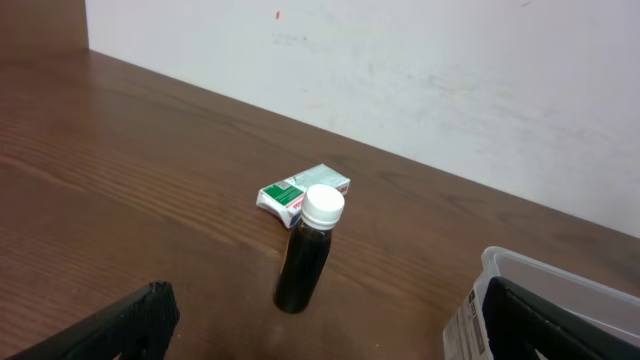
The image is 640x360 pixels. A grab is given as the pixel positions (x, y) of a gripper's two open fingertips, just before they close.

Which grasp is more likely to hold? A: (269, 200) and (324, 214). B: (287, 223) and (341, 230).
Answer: B

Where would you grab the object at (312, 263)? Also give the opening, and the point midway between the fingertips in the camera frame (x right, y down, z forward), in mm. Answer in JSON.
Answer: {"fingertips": [[282, 218], [346, 240]], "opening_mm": 51, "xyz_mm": [-6, 37, 247]}

